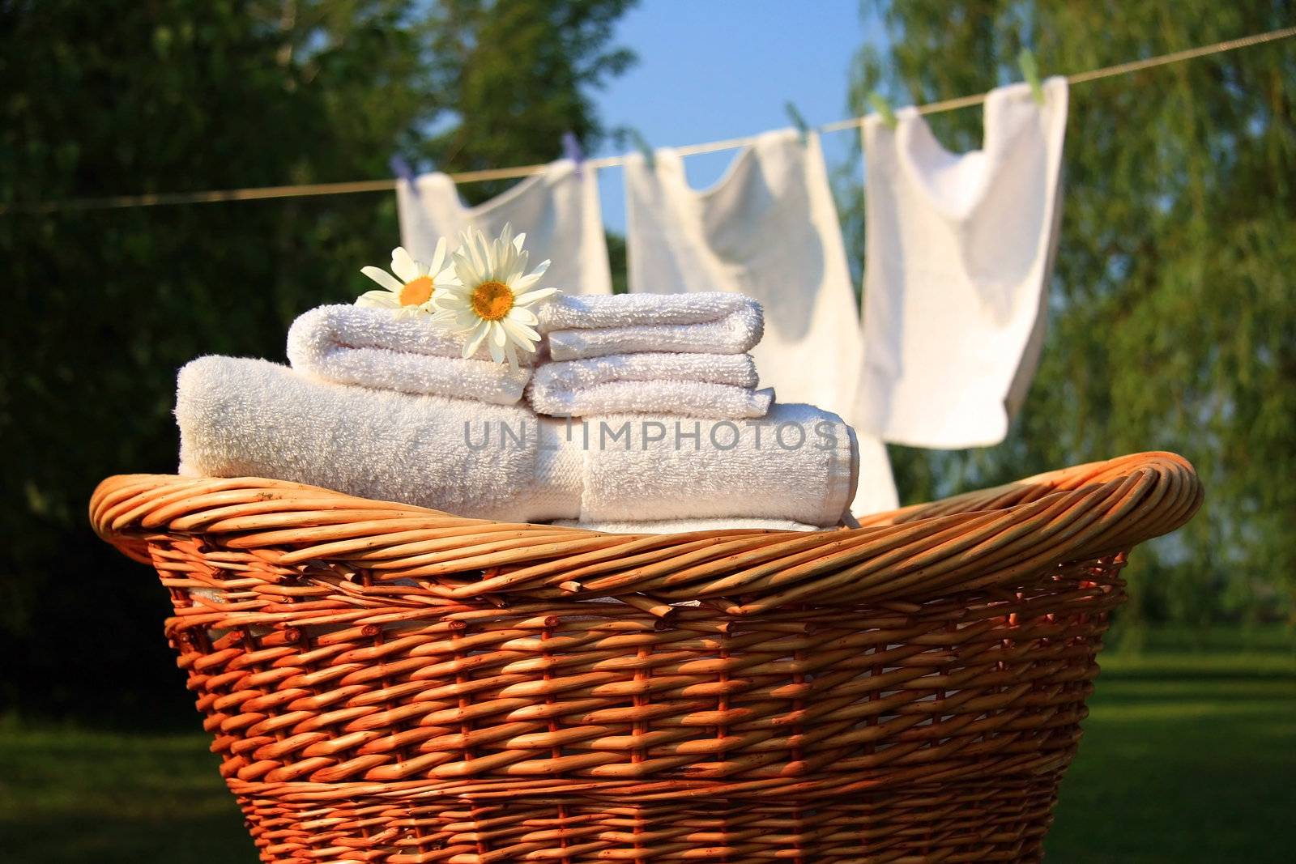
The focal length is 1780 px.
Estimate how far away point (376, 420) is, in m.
1.11
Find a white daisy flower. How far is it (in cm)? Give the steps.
Location: (494, 295)
Edges: (485, 235), (502, 362)
Apparent size = sqrt((502 - 485)^2 + (362 - 235)^2) = 128 px
Real size: about 8.1 cm
Depth = focal length * real size / apparent size = 1780 * 8.1 / 128 = 112.6 cm
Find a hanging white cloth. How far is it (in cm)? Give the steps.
Location: (768, 267)
Edges: (674, 151), (894, 505)
Apparent size = sqrt((894 - 674)^2 + (505 - 151)^2) = 417 px
Real size: about 51.7 cm
Depth = focal length * real size / apparent size = 1780 * 51.7 / 417 = 220.7 cm
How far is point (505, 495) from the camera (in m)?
1.13
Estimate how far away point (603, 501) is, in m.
1.14
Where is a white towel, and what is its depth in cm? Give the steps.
Location: (507, 451)
Edges: (181, 420), (849, 482)
Apparent size = sqrt((849 - 181)^2 + (482 - 420)^2) = 671 px
Real size: about 42.6 cm
Depth = focal length * real size / apparent size = 1780 * 42.6 / 671 = 113.0 cm
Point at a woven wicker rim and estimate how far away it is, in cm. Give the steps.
Location: (673, 561)
Edges: (105, 538), (1194, 507)
Apparent size = sqrt((1194 - 105)^2 + (538 - 507)^2) = 1089 px
Real size: about 60.1 cm
Depth = focal length * real size / apparent size = 1780 * 60.1 / 1089 = 98.2 cm
